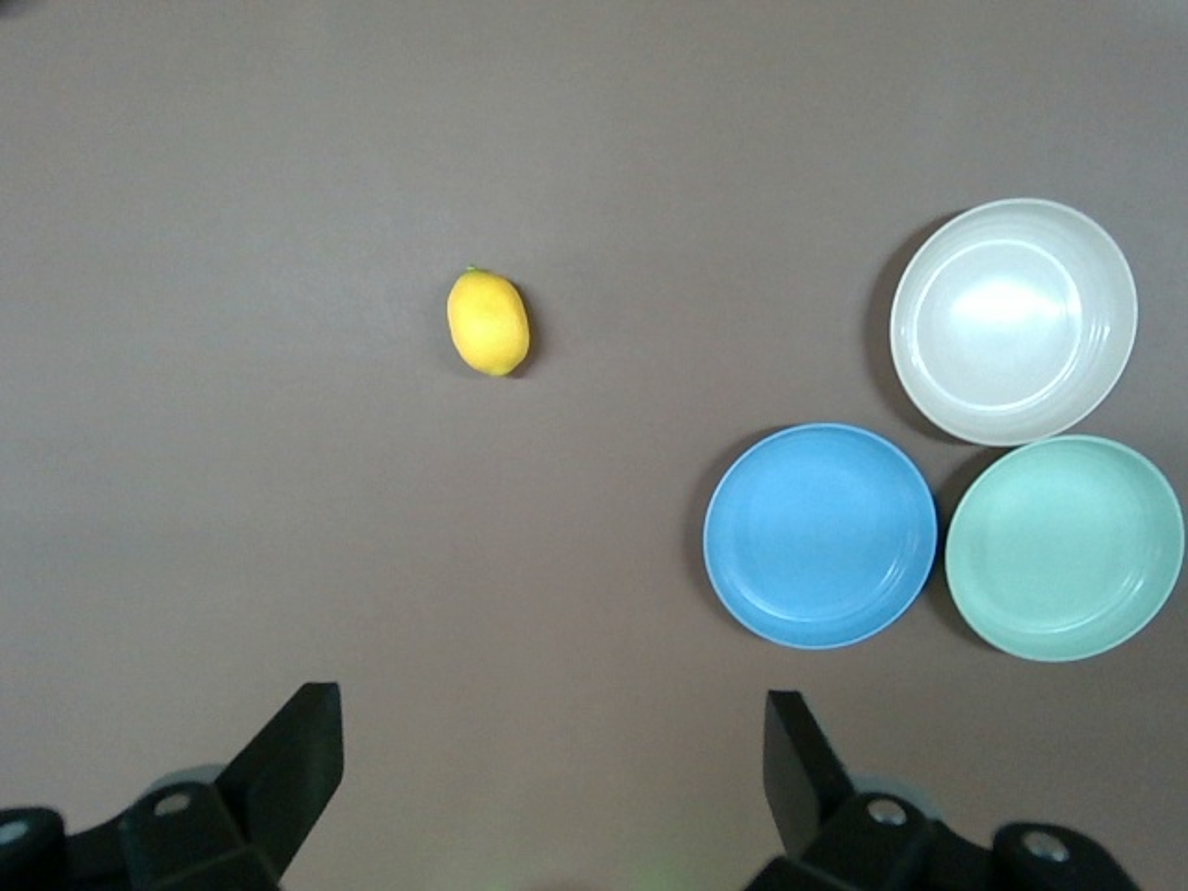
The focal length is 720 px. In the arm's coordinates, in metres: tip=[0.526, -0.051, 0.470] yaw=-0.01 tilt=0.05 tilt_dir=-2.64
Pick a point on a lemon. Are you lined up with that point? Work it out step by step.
Lemon: pixel (485, 307)
Going straight down, the gripper lands at: (611, 463)
Error right in the picture ≈ -0.094 m
Error up in the picture ≈ 0.133 m
Picture right, in the arm's axes = (cos(yaw), sin(yaw)) = (cos(-0.01), sin(-0.01)) = (1.000, -0.010)
Picture up, in the arm's axes = (-sin(yaw), cos(yaw)) = (0.010, 1.000)
Move = error right · picture right + error up · picture up = -0.094 · (1.000, -0.010) + 0.133 · (0.010, 1.000) = (-0.093, 0.134) m
Target = tip + move = (0.526, -0.051) + (-0.093, 0.134) = (0.433, 0.083) m
Distance to move = √((-0.093)² + 0.134²) = 0.163 m
Lined up (within 0.02 m)? 0.163 ≥ 0.02, so no
